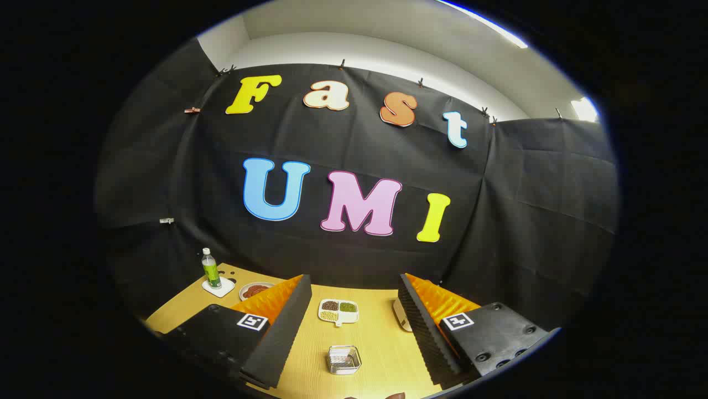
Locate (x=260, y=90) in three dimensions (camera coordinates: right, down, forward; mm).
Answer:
(-539, -733, 685)

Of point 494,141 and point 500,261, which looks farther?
point 494,141

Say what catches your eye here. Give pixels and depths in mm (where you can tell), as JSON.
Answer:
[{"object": "wooden table", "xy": [381, 344]}, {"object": "small square wire cutlery holder", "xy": [344, 359]}, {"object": "white divided dish", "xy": [338, 311], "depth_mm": 604}, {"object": "green-labelled bottle", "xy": [211, 268], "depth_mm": 526}]

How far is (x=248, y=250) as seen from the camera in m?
0.84

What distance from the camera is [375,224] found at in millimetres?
860

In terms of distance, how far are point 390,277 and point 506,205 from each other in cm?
80.6

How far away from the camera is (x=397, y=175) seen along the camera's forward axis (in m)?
0.83

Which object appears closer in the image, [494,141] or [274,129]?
[274,129]

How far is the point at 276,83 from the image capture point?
67.7 cm

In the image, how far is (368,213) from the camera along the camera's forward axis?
84.9 cm

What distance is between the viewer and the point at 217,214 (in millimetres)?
792

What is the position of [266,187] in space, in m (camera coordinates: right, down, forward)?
(-0.442, -0.110, 0.792)

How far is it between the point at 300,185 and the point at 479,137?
1.06m

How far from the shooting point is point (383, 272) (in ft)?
2.98

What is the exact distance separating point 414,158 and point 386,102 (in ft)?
1.17

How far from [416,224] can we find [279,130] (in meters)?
0.87

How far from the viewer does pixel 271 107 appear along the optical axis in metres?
0.72
